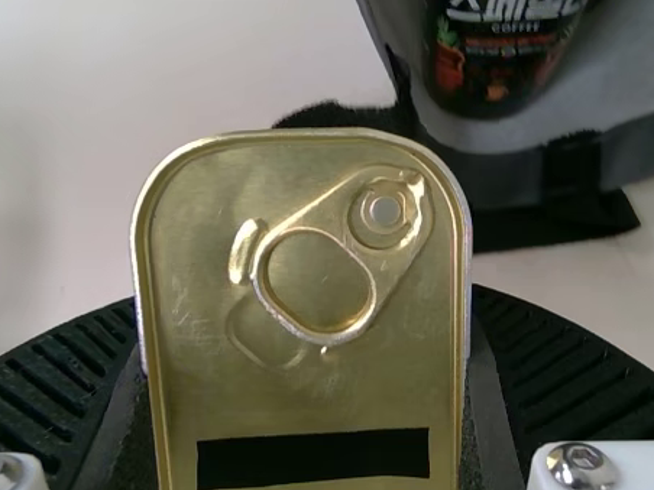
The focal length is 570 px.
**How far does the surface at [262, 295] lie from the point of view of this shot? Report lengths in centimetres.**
Around 9.1 cm

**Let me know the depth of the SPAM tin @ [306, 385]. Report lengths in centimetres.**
Around 9.3 cm

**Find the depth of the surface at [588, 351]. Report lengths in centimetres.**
Around 8.7 cm

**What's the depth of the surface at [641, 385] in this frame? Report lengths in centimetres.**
Around 7.8 cm

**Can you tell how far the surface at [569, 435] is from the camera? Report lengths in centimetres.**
Around 7.1 cm

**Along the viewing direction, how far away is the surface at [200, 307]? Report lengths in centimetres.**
Around 9.1 cm

